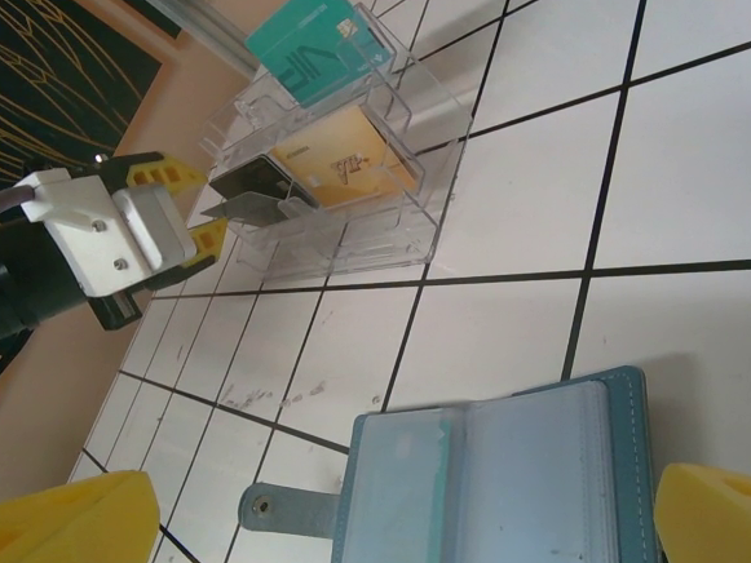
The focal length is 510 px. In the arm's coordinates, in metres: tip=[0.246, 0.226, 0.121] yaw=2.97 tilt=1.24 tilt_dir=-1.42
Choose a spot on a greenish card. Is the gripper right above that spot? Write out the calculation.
Greenish card: at (397, 508)
Where the gripper would land: (625, 561)
Gap right in the image ≈ -0.094 m
Gap up in the image ≈ 0.035 m
Image right, in the arm's axes = (cos(yaw), sin(yaw)) = (cos(2.97), sin(2.97)) = (-0.985, 0.171)
Image up, in the arm's axes = (-sin(yaw), cos(yaw)) = (-0.171, -0.985)
Move = gap right · image right + gap up · image up = -0.094 · (-0.985, 0.171) + 0.035 · (-0.171, -0.985) = (0.087, -0.051) m
New position = tip + move = (0.246, 0.226) + (0.087, -0.051) = (0.333, 0.175) m
Distance to move = √(0.087² + (-0.051)²) = 0.101 m
Lined up (within 0.02 m)? 0.101 ≥ 0.02, so no
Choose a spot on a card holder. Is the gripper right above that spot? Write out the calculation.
Card holder: at (498, 508)
Where the gripper would land: (625, 561)
Gap right in the image ≈ -0.043 m
Gap up in the image ≈ 0.025 m
Image right, in the arm's axes = (cos(yaw), sin(yaw)) = (cos(2.97), sin(2.97)) = (-0.985, 0.171)
Image up, in the arm's axes = (-sin(yaw), cos(yaw)) = (-0.171, -0.985)
Move = gap right · image right + gap up · image up = -0.043 · (-0.985, 0.171) + 0.025 · (-0.171, -0.985) = (0.038, -0.032) m
New position = tip + move = (0.246, 0.226) + (0.038, -0.032) = (0.284, 0.194) m
Distance to move = √(0.038² + (-0.032)²) = 0.050 m
Lined up (within 0.02 m)? 0.050 ≥ 0.02, so no
